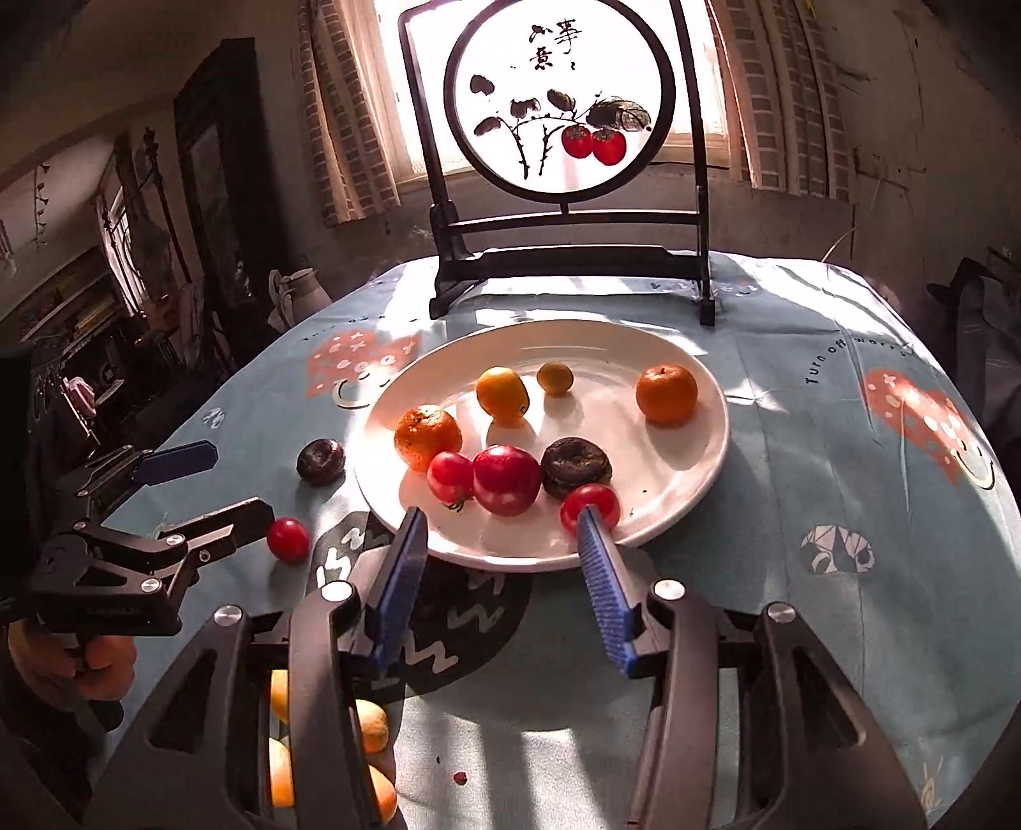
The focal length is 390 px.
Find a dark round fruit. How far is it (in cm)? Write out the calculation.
Position in the image: (572, 462)
Edges: (542, 475), (604, 453)
Size in the image = √((604 - 542)² + (475 - 453)²) = 66 px
Actual size ≈ 3.9 cm
Depth = focal length · actual size / size in the image = 390 · 3.9 / 66 = 23.0 cm
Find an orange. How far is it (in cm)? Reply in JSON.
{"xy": [664, 390], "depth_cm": 24.6}
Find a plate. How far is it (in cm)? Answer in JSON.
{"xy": [664, 471], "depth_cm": 22.9}
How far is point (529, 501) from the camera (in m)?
0.210
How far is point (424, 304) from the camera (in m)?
0.552
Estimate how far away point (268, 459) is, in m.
0.320
